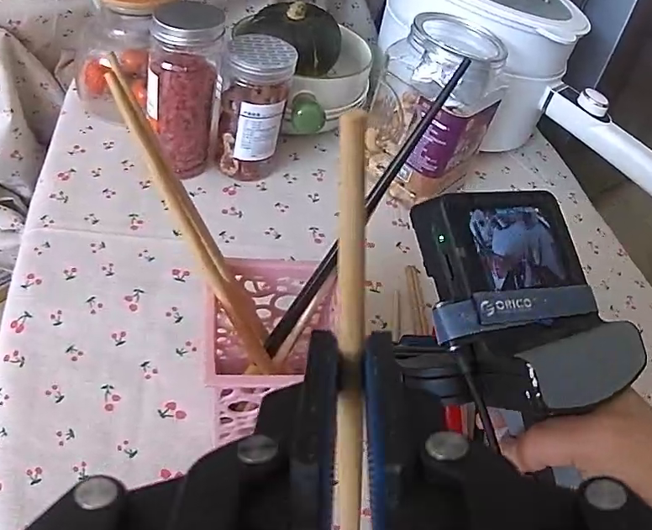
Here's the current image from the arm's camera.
Q1. Estimate depth: the surface at column 523, row 98.
[A] 32.4 centimetres
[B] 49.5 centimetres
[C] 115.8 centimetres
[D] 75.7 centimetres
A1. B

Q2. Looking at this photo, what's the depth of the surface at column 30, row 276?
[A] 56.1 centimetres
[B] 33.9 centimetres
A2. B

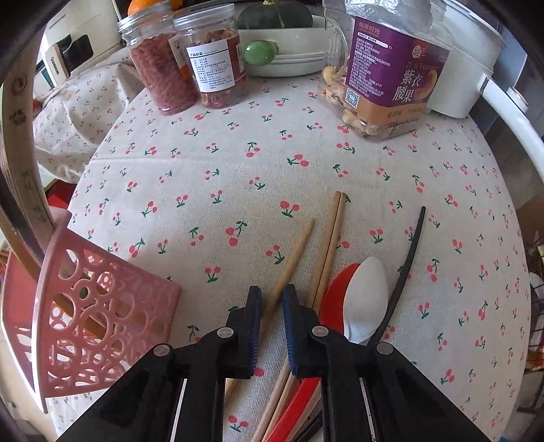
Q3. Estimate depth: the surface at column 357, row 103.
[A] 14.1 centimetres
[B] 5.8 centimetres
[C] 3.8 centimetres
[D] 9.1 centimetres
A3. A

Q4. Looking at this photo, what's the depth of the surface at column 184, row 198?
[A] 9.5 centimetres
[B] 15.5 centimetres
A4. B

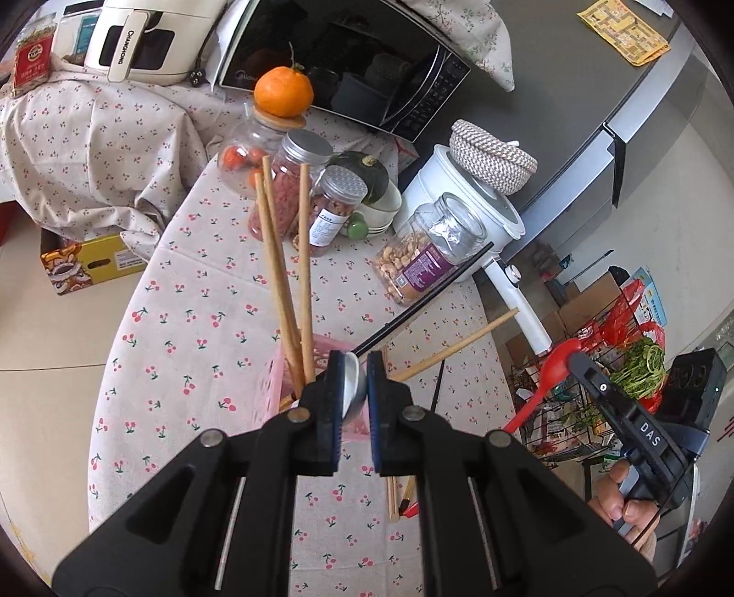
Q5. Estimate depth: the surface at column 344, row 112.
[A] 80.8 centimetres
[B] 47.0 centimetres
[C] 139.1 centimetres
[D] 239.3 centimetres
A5. B

Q6. Looking at this photo, what's the depth of the surface at column 171, row 339?
[A] 46.7 centimetres
[B] 5.6 centimetres
[C] 23.0 centimetres
[D] 11.3 centimetres
A6. C

